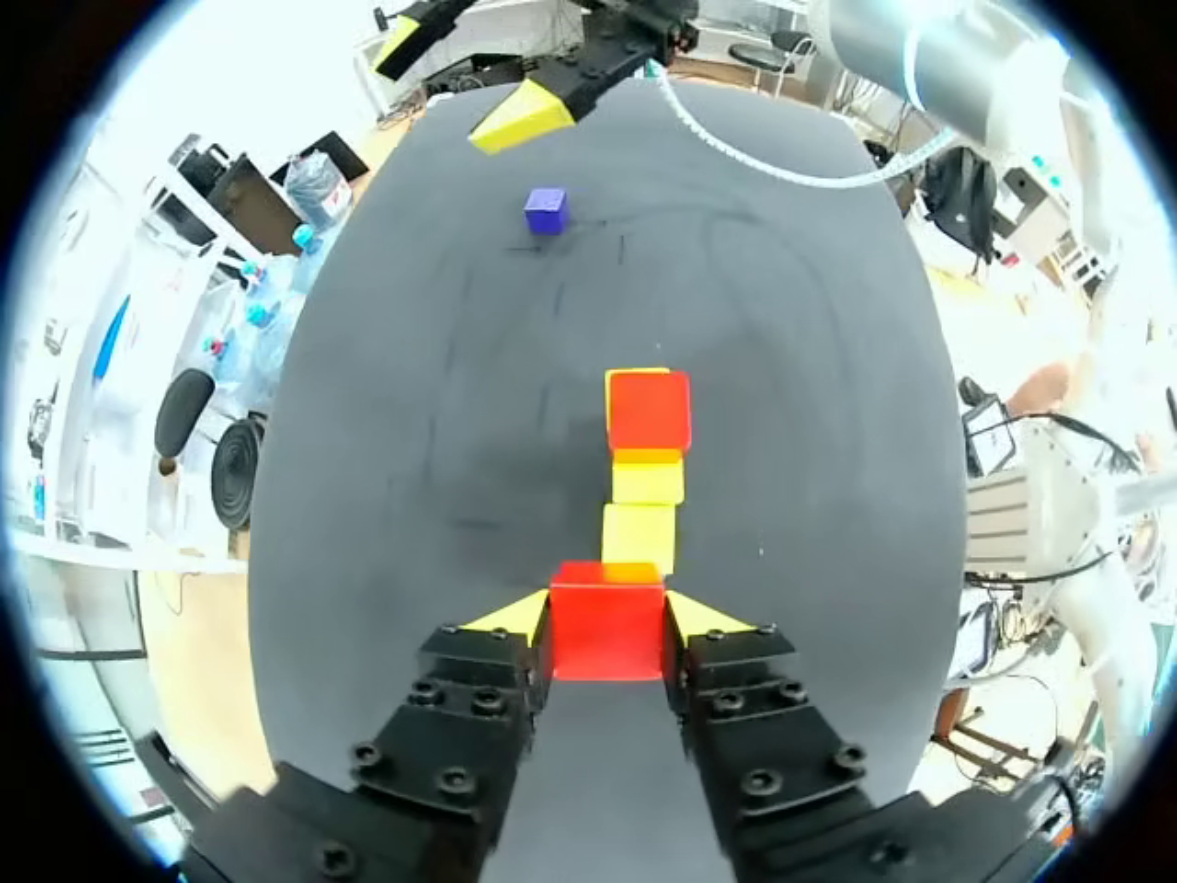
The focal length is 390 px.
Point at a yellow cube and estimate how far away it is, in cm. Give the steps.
Location: (639, 532)
Endpoints: (604, 537), (674, 541)
Apparent size = sqrt((674 - 604)^2 + (541 - 537)^2) = 70 px
Real size: about 3.0 cm
Distance from the camera = focal length * real size / apparent size = 390 * 3.0 / 70 = 16.7 cm
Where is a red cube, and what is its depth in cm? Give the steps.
Location: (648, 403)
Endpoints: (609, 412), (690, 412)
Apparent size = 690 - 609 = 81 px
Real size: about 3.0 cm
Distance from the camera = focal length * real size / apparent size = 390 * 3.0 / 81 = 14.4 cm
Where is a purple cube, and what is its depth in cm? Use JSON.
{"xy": [545, 210], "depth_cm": 27.9}
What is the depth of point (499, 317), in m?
0.29
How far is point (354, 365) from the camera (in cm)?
28.9
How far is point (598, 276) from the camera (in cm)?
29.4
